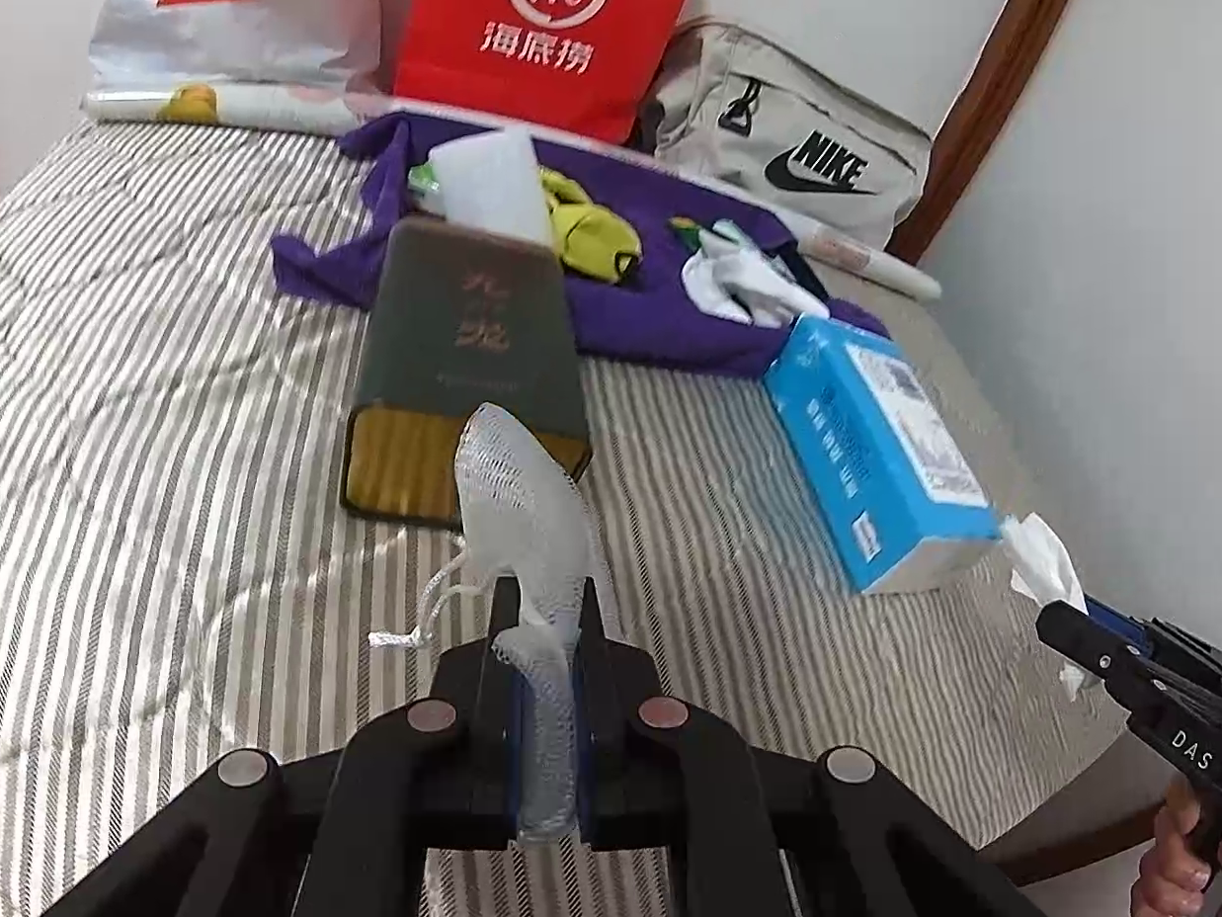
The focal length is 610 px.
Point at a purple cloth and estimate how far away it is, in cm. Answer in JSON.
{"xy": [649, 307], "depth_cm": 31.3}
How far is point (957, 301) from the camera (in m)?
0.689
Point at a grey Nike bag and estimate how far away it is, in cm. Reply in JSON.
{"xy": [787, 141], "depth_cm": 50.5}
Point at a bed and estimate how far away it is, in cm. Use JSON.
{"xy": [55, 447], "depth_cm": 18.9}
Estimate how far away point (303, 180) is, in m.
0.364
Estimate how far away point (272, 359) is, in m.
0.258
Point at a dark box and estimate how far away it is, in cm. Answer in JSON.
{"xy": [467, 369], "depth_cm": 19.8}
